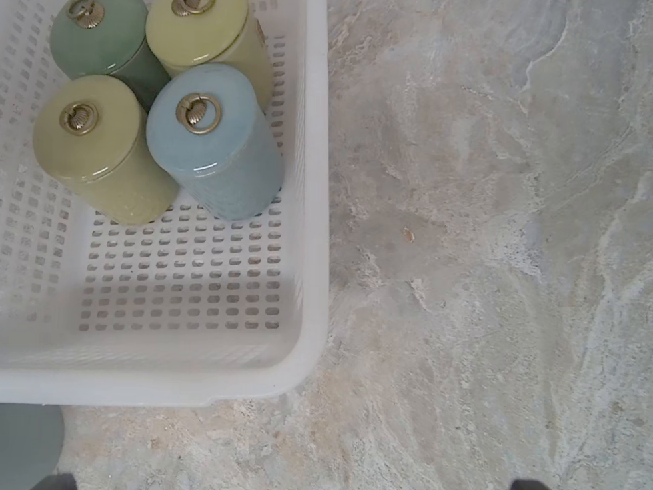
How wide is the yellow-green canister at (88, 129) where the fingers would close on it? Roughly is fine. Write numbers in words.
Three inches
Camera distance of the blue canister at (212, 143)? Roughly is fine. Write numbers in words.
Eleven inches
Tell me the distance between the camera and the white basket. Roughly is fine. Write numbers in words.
Fifteen inches
